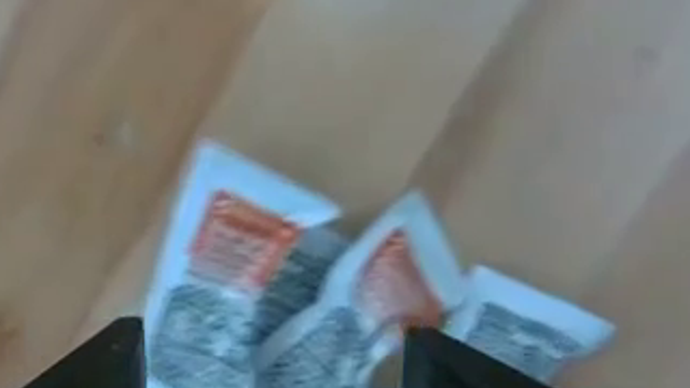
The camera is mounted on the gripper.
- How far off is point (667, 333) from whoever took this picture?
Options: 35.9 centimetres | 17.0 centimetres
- 17.0 centimetres
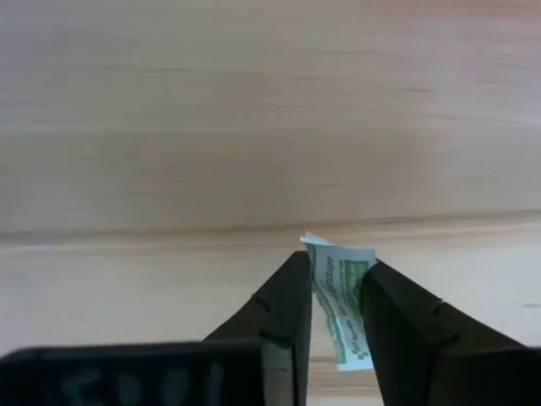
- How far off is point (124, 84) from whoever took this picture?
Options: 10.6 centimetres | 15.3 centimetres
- 10.6 centimetres
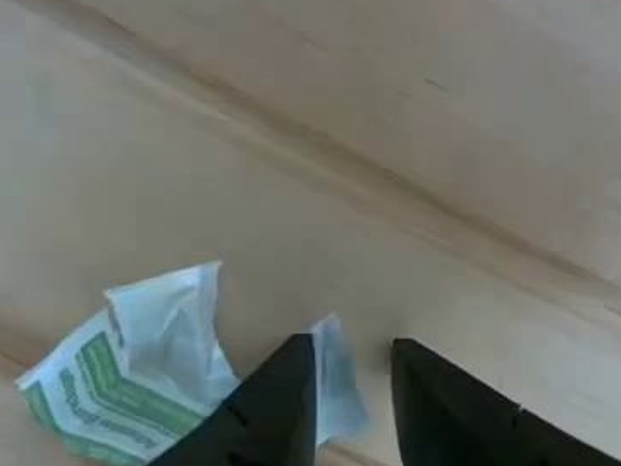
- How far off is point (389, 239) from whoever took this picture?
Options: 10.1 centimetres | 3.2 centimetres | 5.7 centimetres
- 10.1 centimetres
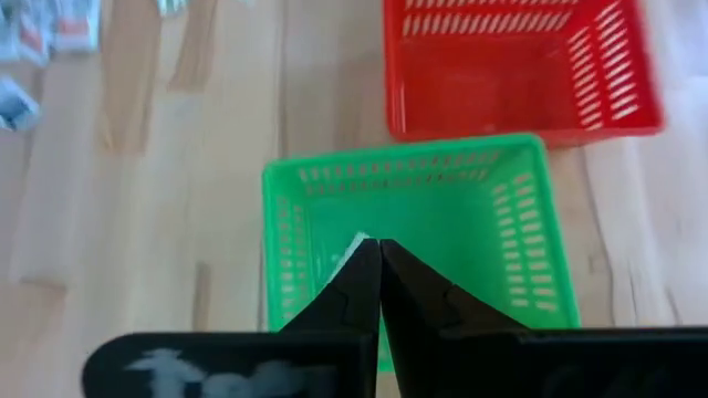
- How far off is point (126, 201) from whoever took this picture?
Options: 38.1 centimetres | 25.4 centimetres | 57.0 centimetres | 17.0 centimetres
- 25.4 centimetres
